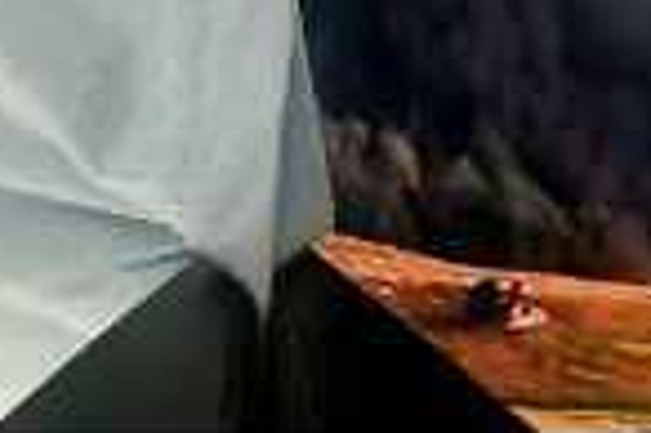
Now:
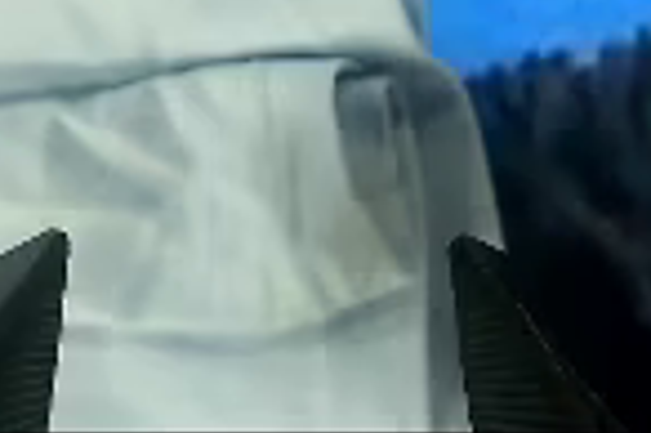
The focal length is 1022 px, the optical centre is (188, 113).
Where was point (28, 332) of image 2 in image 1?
on the gripper
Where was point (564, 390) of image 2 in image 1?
on the gripper
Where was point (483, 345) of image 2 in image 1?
on the gripper
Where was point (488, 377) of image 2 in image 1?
on the gripper
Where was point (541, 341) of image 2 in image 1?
on the gripper
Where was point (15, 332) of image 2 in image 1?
on the gripper
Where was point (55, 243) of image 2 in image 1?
on the gripper
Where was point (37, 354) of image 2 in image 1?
on the gripper
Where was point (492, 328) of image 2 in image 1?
on the gripper
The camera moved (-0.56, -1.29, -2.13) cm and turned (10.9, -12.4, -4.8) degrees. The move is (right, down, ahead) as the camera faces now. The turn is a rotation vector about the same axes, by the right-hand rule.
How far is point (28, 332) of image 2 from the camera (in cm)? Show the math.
In image 1: it moves with the camera, so can't triangulate
Depth by eye ≈ 14.7 cm
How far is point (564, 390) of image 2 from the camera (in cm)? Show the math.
In image 1: it moves with the camera, so can't triangulate
Depth by eye ≈ 12.3 cm
